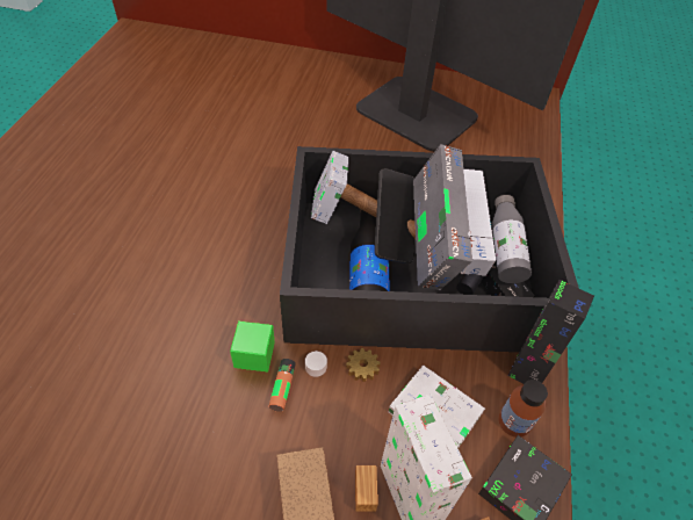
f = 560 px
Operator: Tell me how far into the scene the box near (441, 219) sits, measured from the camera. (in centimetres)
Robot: 77 cm.
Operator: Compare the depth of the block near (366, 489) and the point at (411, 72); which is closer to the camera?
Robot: The block near (366, 489).
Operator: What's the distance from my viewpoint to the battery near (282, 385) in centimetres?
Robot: 75 cm.
